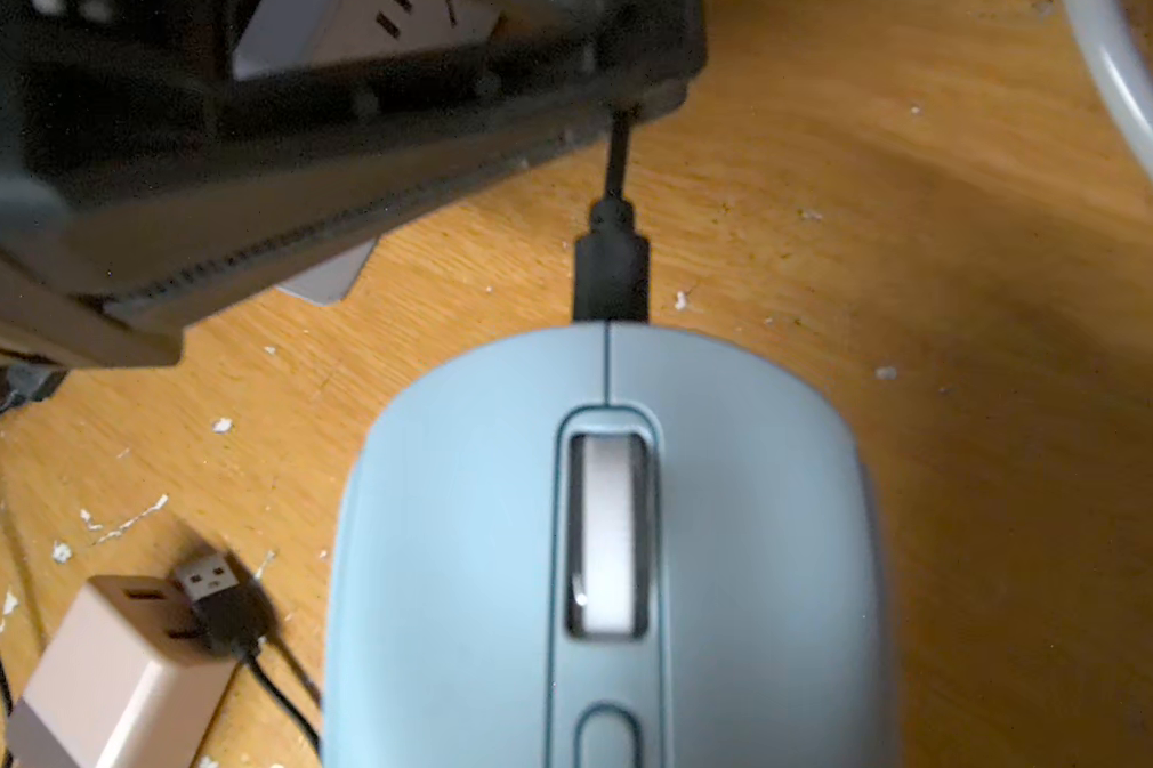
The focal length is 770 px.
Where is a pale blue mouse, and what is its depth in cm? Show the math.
Pixel: (604, 679)
Edges: (323, 711), (894, 711)
Size in pixels = 894 - 323 = 571 px
True size ≈ 5.4 cm
Distance from the camera = focal length * true size / size in pixels = 770 * 5.4 / 571 = 7.3 cm
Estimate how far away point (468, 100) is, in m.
0.086
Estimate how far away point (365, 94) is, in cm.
7.8
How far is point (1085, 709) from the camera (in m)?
0.132
